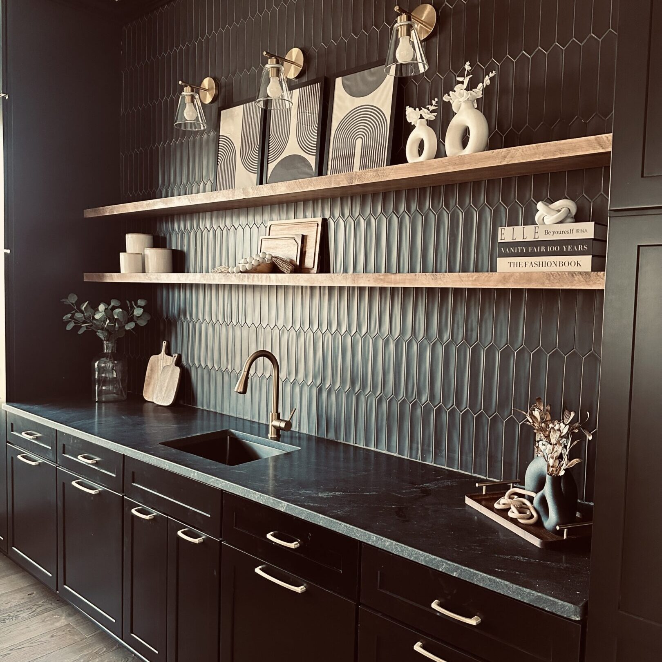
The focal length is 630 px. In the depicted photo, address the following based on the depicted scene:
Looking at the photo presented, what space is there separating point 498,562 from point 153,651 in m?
1.47

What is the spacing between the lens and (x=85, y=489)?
101 inches

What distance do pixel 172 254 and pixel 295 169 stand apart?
3.17ft

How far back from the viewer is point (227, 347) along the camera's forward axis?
2.97 m

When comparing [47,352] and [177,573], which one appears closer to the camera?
[177,573]

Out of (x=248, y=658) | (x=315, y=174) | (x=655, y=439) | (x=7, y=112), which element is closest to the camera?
(x=655, y=439)

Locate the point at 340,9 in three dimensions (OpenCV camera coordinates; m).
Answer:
(0.04, -1.25, 2.43)

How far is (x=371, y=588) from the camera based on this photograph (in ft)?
5.16

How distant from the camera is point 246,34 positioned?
9.21 ft

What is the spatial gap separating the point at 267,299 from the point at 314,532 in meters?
1.29

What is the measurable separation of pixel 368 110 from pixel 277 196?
18.8 inches

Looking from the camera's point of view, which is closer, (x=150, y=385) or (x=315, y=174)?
(x=315, y=174)

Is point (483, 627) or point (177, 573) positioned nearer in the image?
point (483, 627)

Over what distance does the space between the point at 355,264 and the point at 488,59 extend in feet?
2.75

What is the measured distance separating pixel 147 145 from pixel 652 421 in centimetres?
297

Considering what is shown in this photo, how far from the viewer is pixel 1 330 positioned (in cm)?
317

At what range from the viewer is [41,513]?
2.87 metres

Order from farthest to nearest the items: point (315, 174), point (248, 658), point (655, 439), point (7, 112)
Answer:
point (7, 112) → point (315, 174) → point (248, 658) → point (655, 439)

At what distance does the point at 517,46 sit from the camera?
6.36ft

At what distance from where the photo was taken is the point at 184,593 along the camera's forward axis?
2.12 metres

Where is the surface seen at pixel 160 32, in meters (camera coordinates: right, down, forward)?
(-0.89, -1.56, 3.27)

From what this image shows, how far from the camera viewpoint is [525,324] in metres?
1.95

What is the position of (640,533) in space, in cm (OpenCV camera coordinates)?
(59, 39, 119)
